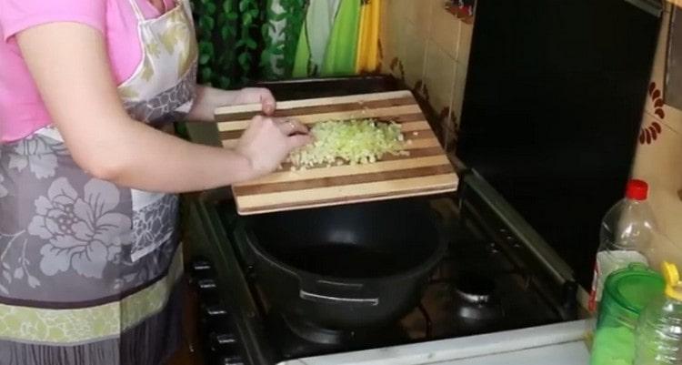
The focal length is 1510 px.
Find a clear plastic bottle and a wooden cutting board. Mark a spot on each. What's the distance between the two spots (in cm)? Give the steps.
Clear plastic bottle: pixel (623, 237), depth ≈ 208.9 cm
Wooden cutting board: pixel (345, 177), depth ≈ 218.9 cm
Difference across the image ≈ 39.3 cm
Depth difference = 218.9 − 208.9 = 10.0 cm
Straight-line distance = √(difference across the image² + depth difference²) = √(39.3² + 10.0²) = 40.6 cm
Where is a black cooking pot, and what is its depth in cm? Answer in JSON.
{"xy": [346, 260], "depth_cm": 227.4}
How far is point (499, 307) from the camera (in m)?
2.218
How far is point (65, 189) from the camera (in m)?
2.105
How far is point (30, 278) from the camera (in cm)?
216.2
